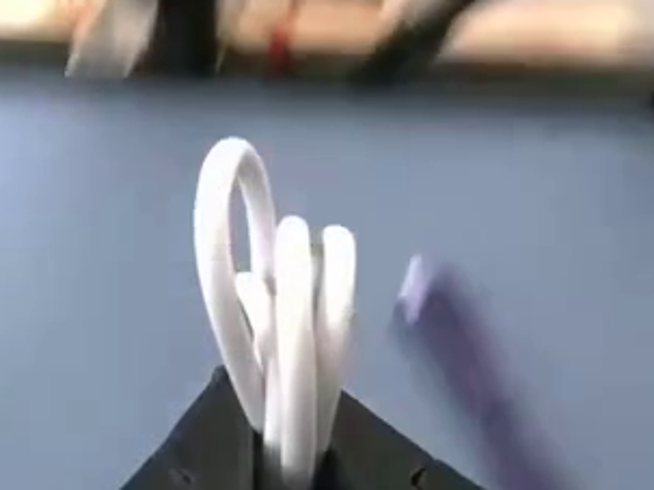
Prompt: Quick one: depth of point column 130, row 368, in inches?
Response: 13in

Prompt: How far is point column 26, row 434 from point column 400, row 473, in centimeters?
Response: 26cm

